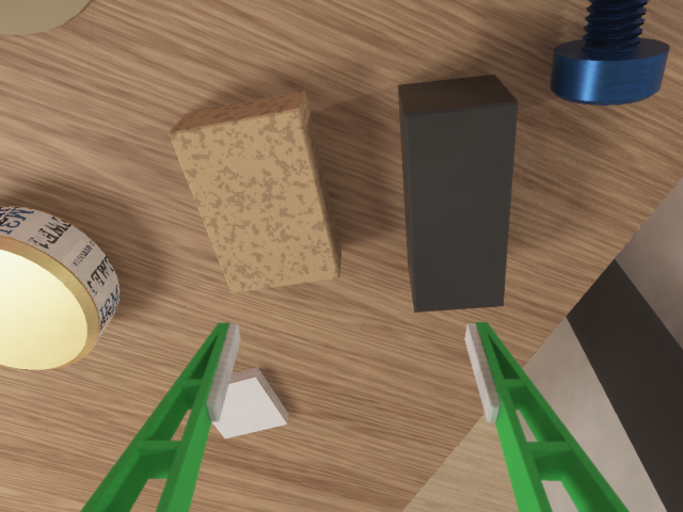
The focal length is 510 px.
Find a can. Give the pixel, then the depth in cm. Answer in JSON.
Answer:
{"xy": [51, 290], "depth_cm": 23.8}

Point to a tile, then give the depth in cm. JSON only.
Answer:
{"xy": [250, 405], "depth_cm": 31.8}

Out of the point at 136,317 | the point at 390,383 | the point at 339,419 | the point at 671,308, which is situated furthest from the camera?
the point at 671,308

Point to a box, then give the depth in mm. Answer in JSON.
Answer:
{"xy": [260, 191], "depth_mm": 215}

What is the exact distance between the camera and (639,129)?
0.222 m

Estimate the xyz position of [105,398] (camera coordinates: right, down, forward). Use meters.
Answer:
(-0.154, 0.093, 0.331)

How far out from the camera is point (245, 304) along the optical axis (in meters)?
0.284

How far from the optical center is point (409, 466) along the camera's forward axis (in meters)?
0.360

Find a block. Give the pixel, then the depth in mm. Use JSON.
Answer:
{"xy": [457, 190], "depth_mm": 197}

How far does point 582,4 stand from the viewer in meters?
0.196

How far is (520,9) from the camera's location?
0.649 ft

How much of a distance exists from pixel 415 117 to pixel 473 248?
62 millimetres

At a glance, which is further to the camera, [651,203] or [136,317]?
[136,317]

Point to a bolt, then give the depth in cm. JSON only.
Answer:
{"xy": [609, 58], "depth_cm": 17.5}

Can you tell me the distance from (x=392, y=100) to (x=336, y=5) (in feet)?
0.144

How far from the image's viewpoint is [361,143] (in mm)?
230

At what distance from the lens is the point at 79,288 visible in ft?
0.787

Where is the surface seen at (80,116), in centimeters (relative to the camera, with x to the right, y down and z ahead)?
(-11.7, -6.2, 22.7)

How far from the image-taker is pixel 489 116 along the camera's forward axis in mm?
181

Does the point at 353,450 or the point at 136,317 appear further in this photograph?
the point at 353,450

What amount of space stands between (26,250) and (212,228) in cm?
8.5

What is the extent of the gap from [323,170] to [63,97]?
4.66 inches
